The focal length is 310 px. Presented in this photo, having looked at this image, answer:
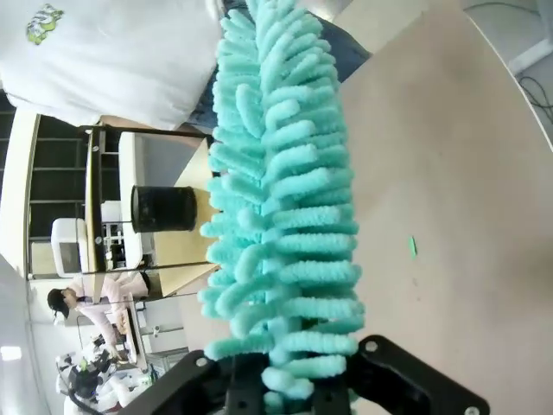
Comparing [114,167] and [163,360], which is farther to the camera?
[114,167]

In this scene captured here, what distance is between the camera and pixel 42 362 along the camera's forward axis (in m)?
3.893

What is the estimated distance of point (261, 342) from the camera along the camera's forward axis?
0.305 ft

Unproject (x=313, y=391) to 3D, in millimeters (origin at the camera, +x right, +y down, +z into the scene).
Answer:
(11, 53, 82)

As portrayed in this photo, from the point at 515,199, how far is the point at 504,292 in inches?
4.02

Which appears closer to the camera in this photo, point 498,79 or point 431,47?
point 498,79

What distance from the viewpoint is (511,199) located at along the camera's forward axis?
26.4cm

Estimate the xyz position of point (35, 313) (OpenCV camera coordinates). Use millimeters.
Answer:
(-4292, 1773, 4142)

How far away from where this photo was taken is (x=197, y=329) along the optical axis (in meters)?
0.986

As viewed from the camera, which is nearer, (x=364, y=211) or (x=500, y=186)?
(x=500, y=186)

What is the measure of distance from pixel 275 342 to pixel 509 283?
0.307 metres

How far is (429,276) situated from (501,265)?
97 millimetres

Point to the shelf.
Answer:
(104, 163)

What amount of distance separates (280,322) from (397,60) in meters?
0.401

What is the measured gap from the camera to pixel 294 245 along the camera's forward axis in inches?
3.97

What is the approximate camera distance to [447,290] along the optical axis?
33.0 centimetres

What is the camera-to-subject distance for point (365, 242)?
43.4 centimetres

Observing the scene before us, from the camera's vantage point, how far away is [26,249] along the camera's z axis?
419.6 centimetres

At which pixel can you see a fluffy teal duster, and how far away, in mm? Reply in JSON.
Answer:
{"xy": [277, 190], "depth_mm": 106}
